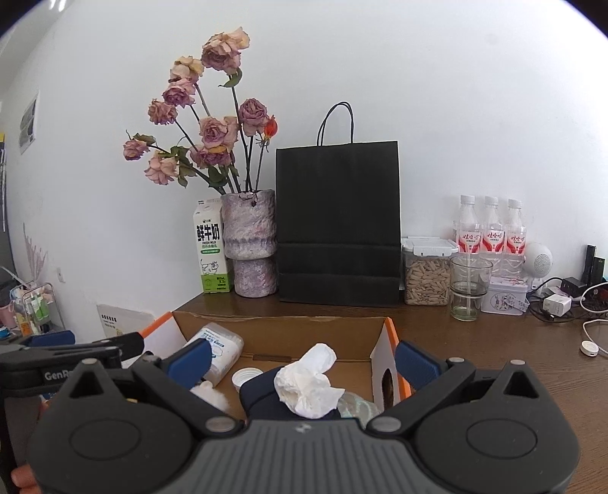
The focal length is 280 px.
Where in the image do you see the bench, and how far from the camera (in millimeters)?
(475, 342), 400 millimeters

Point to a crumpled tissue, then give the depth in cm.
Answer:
(309, 382), 22.1 cm

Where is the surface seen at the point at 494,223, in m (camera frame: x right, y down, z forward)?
(0.421, -0.113, 0.517)

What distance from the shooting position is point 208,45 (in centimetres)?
31.1

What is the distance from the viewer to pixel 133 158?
0.548 meters

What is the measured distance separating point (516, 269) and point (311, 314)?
485mm

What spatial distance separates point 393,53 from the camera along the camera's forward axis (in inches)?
19.54

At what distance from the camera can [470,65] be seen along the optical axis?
17.65 inches

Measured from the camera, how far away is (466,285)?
472 millimetres

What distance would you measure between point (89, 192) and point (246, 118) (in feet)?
2.943

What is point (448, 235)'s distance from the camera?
596 mm

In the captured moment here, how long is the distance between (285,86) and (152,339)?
633mm

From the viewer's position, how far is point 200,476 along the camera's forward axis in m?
0.038

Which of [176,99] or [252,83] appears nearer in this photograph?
[176,99]

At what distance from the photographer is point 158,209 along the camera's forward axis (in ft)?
2.633

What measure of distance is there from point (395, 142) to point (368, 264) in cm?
24.5

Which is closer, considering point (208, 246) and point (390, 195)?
point (390, 195)

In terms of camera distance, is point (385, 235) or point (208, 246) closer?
point (385, 235)

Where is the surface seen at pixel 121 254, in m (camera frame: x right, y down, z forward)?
(-0.703, -0.075, 0.915)
